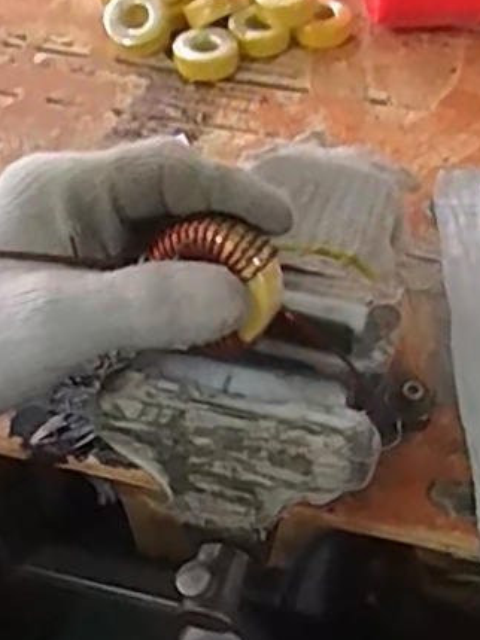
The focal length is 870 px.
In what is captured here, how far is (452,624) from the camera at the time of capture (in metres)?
1.050

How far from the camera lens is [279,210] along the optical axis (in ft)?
1.060

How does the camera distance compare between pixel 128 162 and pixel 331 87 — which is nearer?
pixel 128 162

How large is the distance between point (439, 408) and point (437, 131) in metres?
0.250

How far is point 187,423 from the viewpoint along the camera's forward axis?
326 millimetres

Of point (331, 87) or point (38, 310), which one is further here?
point (331, 87)

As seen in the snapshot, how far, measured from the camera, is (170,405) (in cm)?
32.9

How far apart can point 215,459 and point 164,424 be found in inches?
0.92

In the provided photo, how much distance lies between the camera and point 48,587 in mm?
1156

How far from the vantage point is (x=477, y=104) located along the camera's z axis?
0.649 meters

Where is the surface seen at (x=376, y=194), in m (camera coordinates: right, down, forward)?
(0.066, -0.060, 0.414)

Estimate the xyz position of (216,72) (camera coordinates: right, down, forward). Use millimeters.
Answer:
(-17, -190, 677)

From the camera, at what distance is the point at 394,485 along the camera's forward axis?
1.424 feet

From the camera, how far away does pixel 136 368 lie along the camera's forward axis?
1.107 feet

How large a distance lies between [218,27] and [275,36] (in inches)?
1.78

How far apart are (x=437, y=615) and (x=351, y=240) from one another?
0.793 meters

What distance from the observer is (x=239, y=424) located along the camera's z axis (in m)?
0.323

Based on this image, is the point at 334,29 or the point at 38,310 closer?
the point at 38,310

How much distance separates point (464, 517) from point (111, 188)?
0.787 ft

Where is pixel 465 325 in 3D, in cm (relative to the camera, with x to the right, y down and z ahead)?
(13.3, 0.3, 50.2)
